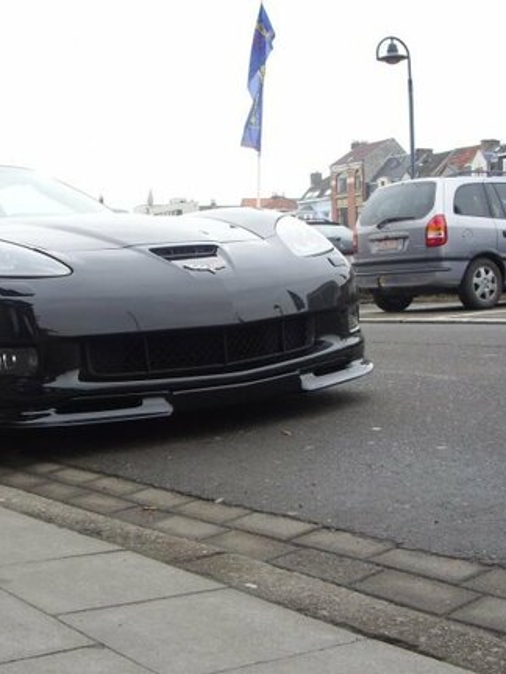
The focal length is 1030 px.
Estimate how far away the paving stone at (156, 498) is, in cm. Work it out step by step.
Opposite edges: (129, 496), (191, 499)
True size ≈ 22.4 cm
Size in pixels = √((191 − 129)² + (499 − 496)²) = 62 px
Depth = focal length × true size / size in pixels = 1030 × 22.4 / 62 = 372.1 cm
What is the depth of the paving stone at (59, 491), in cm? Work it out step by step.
Opposite edges: (32, 487), (84, 496)
True size ≈ 20.5 cm
Size in pixels = √((84 − 32)² + (496 − 487)²) = 53 px
Depth = focal length × true size / size in pixels = 1030 × 20.5 / 53 = 398.4 cm
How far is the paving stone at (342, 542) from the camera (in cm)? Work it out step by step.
Opposite edges: (293, 541), (390, 546)
True size ≈ 28.5 cm
Size in pixels = √((390 − 293)² + (546 − 541)²) = 97 px
Depth = focal length × true size / size in pixels = 1030 × 28.5 / 97 = 302.6 cm
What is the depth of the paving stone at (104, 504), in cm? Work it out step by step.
Opposite edges: (70, 501), (130, 506)
True size ≈ 21.7 cm
Size in pixels = √((130 − 70)² + (506 − 501)²) = 60 px
Depth = focal length × true size / size in pixels = 1030 × 21.7 / 60 = 372.5 cm
